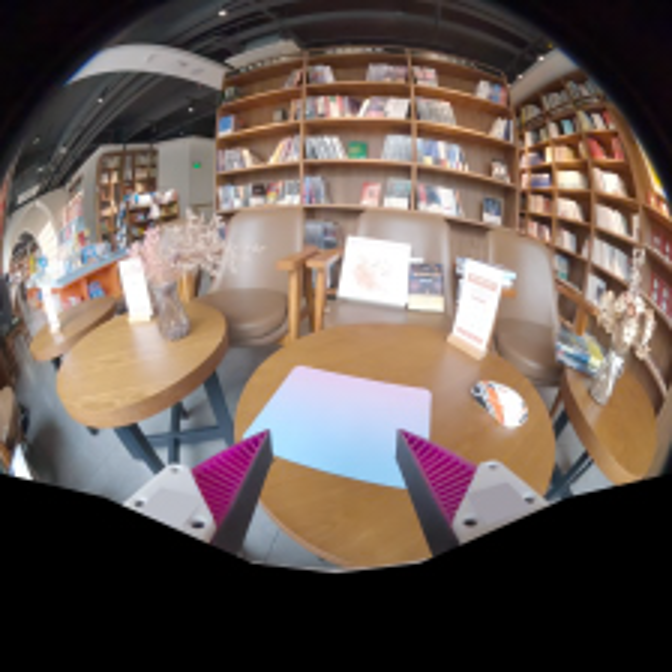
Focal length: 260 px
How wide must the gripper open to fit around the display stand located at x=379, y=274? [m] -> 0.270
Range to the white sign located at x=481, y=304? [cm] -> 52.7
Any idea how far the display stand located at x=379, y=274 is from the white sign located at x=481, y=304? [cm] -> 61.2
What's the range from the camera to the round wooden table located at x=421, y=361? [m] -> 0.543
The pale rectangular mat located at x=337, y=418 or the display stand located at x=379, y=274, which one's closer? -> pale rectangular mat
